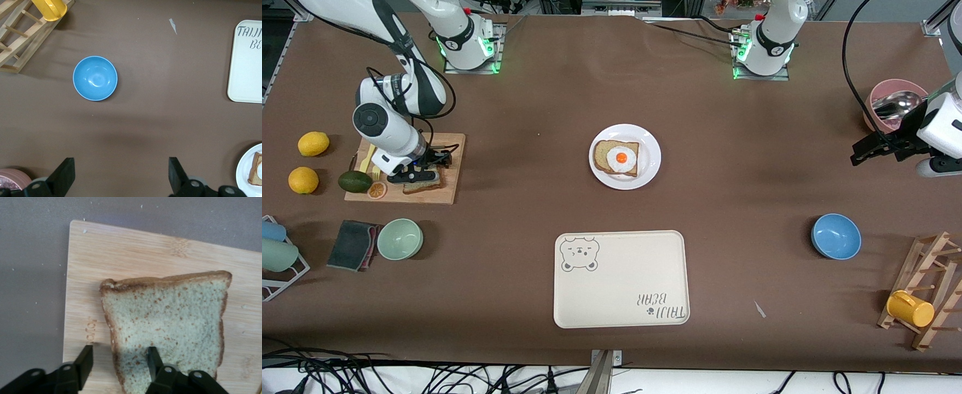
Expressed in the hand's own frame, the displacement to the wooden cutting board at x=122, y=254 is 0.00 m right, 0.10 m up and 0.01 m back.
